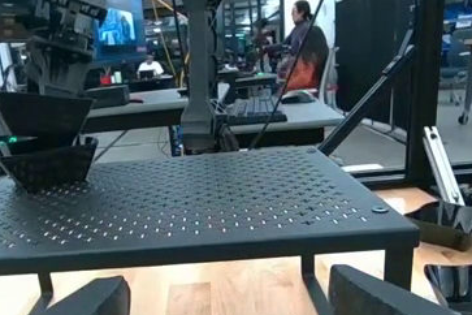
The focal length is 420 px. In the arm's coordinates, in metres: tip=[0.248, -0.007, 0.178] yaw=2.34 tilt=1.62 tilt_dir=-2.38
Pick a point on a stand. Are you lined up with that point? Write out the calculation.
Stand: pixel (156, 210)
Where the gripper would land if lowered vertically: below the picture
Gap right in the picture ≈ -0.035 m
Gap up in the picture ≈ 0.185 m
Picture right, in the arm's axes = (cos(yaw), sin(yaw)) = (cos(2.34), sin(2.34)) = (-0.696, 0.718)
Picture up, in the arm's axes = (-sin(yaw), cos(yaw)) = (-0.718, -0.696)
Move = gap right × picture right + gap up × picture up = -0.035 × (-0.696, 0.718) + 0.185 × (-0.718, -0.696) = (-0.108, -0.154) m
Target = tip + move = (0.248, -0.007) + (-0.108, -0.154) = (0.140, -0.161) m
Length of the move = √((-0.108)² + (-0.154)²) = 0.188 m
Lined up (within 0.02 m)? 0.188 ≥ 0.02, so no
